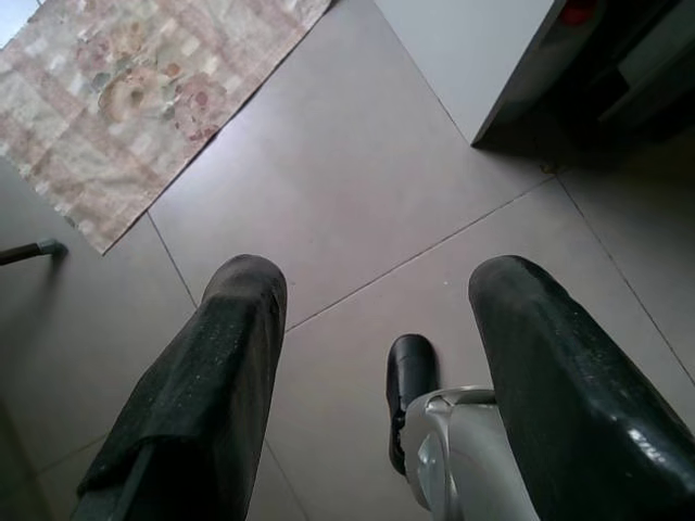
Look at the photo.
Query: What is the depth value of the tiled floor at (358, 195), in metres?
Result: 0.677 m from the camera.
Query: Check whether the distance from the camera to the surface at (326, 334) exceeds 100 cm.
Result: No
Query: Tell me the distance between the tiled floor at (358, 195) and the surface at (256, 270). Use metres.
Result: They're about 0.598 m apart.
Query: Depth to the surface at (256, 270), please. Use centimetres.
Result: 8.8 cm.
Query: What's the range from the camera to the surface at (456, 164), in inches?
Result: It's roughly 26.2 in from the lens.
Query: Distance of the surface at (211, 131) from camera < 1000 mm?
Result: Yes
